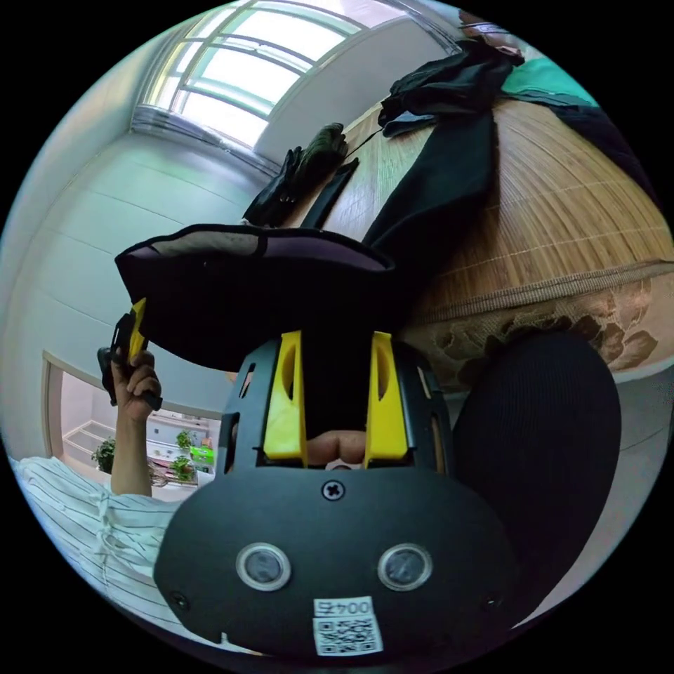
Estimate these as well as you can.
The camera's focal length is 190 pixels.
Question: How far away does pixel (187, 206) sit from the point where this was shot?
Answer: Roughly 143.9 cm.

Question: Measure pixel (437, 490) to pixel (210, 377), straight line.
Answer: Approximately 193.1 cm.

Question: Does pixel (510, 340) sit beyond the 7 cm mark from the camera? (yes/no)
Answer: Yes

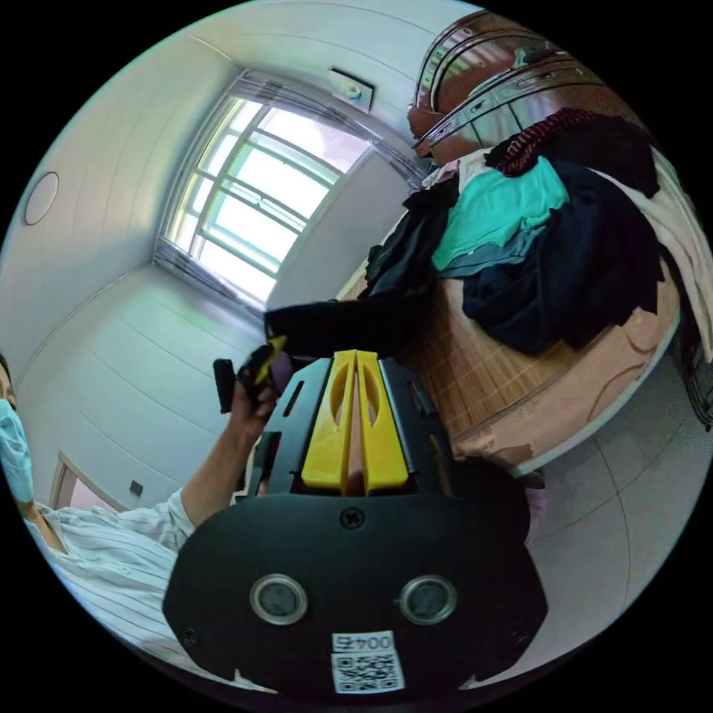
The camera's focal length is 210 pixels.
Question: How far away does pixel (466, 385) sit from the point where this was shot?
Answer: Roughly 37.2 cm.

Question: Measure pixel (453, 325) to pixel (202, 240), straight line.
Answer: Approximately 351.7 cm.

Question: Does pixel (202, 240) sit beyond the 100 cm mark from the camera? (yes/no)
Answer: Yes

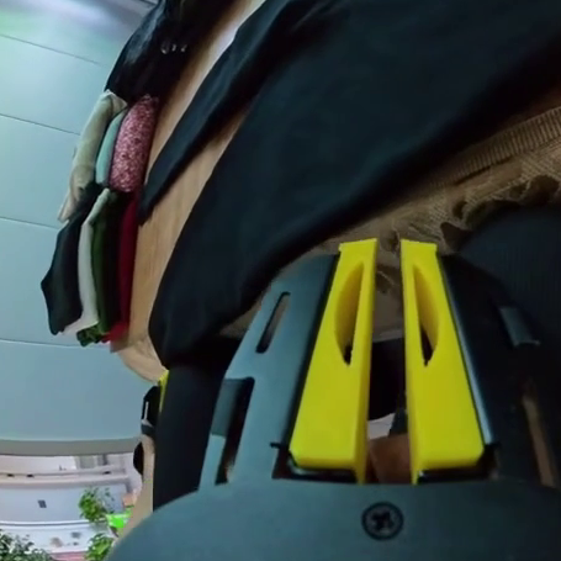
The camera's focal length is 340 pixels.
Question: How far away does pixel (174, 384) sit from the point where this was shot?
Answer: Roughly 49.1 cm.

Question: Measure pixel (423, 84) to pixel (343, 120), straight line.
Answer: Approximately 7.6 cm.

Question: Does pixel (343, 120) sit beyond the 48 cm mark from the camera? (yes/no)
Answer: No

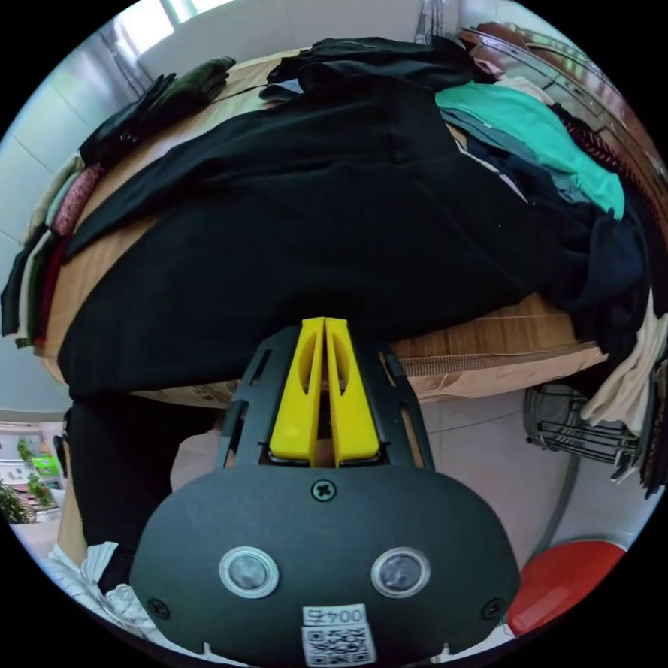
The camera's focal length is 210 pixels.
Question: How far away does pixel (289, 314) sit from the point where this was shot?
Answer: Roughly 18.0 cm.

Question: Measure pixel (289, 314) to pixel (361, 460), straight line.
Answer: Approximately 14.2 cm.

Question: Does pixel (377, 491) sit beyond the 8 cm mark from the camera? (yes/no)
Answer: No

